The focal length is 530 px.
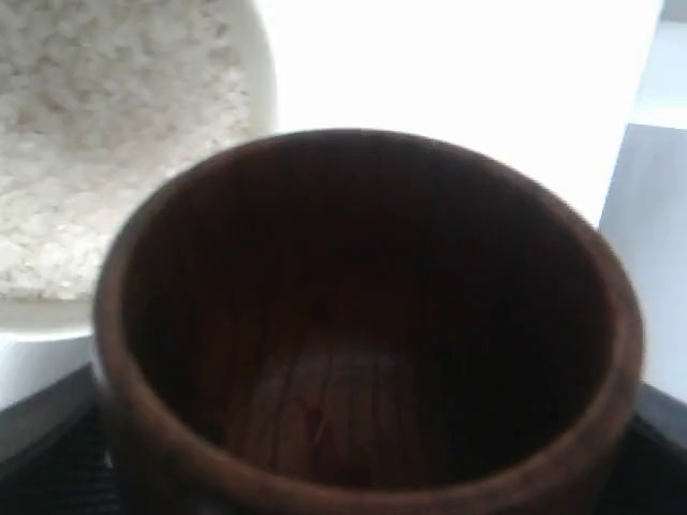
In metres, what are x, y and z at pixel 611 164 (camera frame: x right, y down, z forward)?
(0.229, -0.061, 0.454)

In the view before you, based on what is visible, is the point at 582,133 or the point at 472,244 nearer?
the point at 472,244

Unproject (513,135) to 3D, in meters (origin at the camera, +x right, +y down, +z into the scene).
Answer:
(0.116, -0.068, 0.359)

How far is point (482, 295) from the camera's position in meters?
0.106

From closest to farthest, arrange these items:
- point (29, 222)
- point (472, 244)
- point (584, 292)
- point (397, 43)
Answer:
1. point (584, 292)
2. point (472, 244)
3. point (29, 222)
4. point (397, 43)

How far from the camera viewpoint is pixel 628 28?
0.408m

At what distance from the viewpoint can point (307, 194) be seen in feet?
0.348

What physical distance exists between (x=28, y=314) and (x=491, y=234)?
0.464 ft

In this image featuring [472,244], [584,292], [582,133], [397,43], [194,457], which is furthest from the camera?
[582,133]

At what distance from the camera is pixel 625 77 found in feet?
1.404

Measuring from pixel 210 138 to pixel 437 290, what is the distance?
0.345ft

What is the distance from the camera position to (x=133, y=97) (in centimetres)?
16.2

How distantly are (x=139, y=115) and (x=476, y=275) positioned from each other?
0.385ft

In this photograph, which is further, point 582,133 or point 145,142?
point 582,133

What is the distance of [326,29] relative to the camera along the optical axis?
24.5cm

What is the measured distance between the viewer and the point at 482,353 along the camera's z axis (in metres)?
0.109

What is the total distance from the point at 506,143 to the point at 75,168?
274 mm

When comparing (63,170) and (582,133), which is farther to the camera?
(582,133)

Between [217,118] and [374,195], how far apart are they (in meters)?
0.093

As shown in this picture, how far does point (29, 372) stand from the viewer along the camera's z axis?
20.1cm

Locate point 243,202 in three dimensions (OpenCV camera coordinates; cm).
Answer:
(-1.9, -0.7, 10.0)

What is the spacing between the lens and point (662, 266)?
0.472 metres

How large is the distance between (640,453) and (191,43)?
0.154m
